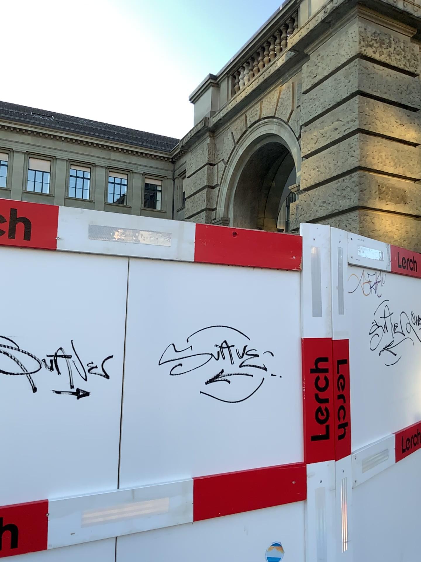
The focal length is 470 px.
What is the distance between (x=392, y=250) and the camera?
8.24 feet

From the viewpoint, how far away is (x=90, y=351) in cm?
162

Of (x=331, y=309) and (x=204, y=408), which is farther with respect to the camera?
(x=331, y=309)

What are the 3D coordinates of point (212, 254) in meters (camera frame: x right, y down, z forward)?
(0.01, -0.08, 1.79)

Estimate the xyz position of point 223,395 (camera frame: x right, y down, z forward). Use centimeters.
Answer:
(5, 46, 180)

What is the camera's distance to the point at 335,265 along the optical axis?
216cm

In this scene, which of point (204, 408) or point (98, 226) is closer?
point (98, 226)

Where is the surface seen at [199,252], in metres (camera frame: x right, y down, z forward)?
(-0.04, -0.08, 1.76)

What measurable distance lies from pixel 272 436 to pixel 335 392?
437mm

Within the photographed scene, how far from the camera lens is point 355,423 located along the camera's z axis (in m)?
2.25

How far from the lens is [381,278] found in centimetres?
251

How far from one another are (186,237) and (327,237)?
0.73 meters

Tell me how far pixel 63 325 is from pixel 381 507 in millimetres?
1861

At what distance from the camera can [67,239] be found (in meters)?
1.56

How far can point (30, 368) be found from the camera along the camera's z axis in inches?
59.5

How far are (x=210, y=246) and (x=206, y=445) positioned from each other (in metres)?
0.76

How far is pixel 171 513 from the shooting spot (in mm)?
1714

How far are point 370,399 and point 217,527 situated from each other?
3.70ft

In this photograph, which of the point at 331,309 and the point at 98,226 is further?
the point at 331,309

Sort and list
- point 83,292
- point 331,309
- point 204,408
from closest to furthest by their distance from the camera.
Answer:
point 83,292, point 204,408, point 331,309

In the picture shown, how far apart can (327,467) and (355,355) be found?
21.5 inches

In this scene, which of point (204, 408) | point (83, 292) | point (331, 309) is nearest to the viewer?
point (83, 292)

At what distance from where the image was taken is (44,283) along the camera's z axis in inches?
60.7
